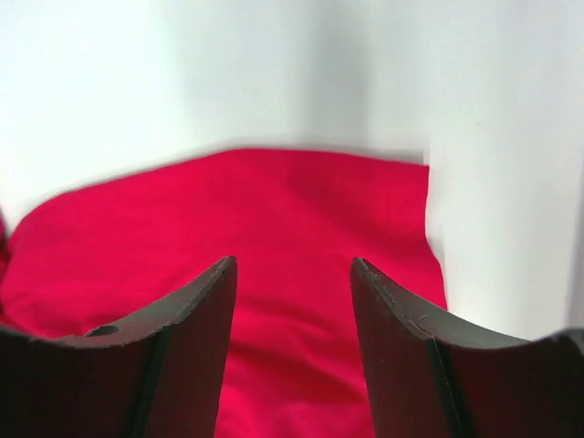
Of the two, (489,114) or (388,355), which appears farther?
(489,114)

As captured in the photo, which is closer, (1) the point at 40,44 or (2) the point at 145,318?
(2) the point at 145,318

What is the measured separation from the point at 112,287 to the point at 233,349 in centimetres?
10.9

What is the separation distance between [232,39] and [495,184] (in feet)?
0.575

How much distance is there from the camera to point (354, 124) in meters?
0.209

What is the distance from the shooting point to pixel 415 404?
6.9 cm

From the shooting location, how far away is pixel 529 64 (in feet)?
0.594

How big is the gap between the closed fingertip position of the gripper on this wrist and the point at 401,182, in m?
0.091

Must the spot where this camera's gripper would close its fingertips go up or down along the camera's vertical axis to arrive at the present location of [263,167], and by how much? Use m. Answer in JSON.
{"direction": "up", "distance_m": 0.050}

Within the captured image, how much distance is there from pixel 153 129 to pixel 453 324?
8.81 inches

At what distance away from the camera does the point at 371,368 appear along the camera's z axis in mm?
106

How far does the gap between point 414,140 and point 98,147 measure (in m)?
0.215

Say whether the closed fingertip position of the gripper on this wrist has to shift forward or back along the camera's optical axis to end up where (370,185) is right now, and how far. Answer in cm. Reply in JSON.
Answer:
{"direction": "forward", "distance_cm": 6.0}

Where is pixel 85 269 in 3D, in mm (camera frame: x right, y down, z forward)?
(-169, 39, 283)

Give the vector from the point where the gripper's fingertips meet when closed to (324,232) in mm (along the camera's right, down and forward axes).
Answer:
(19, -10, 77)

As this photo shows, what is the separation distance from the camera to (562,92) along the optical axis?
0.182 metres

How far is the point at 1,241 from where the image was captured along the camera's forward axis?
0.969ft

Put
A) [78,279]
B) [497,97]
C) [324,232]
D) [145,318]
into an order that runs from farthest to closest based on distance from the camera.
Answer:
[78,279] → [324,232] → [497,97] → [145,318]

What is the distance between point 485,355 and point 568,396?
0.033 ft

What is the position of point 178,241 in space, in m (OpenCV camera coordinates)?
(-0.085, 0.014, 0.257)

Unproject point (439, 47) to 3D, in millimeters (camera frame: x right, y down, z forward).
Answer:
(76, -92, 187)

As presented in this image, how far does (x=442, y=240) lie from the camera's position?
220 millimetres

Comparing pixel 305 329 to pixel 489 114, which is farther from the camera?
pixel 305 329

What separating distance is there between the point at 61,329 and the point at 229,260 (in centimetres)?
25.6

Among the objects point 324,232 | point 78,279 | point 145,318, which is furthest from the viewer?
point 78,279

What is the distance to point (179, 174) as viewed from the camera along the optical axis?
240 millimetres

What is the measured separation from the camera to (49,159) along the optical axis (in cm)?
26.6
